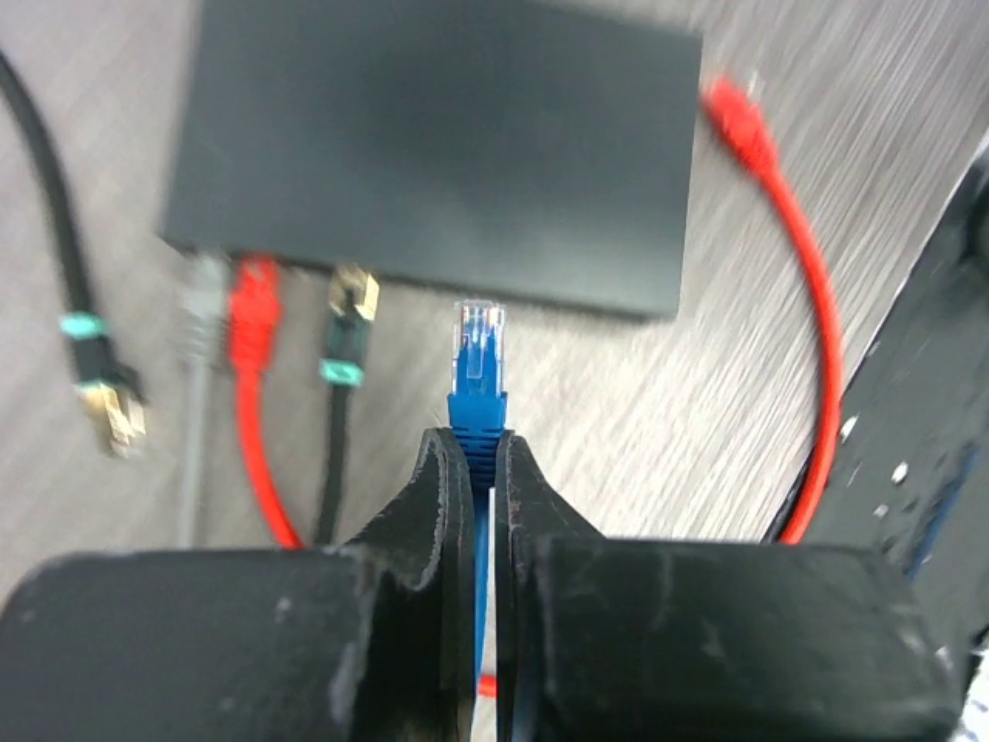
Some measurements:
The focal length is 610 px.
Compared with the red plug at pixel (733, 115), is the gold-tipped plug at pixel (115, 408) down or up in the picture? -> down
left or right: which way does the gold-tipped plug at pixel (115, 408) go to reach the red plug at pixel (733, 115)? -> right
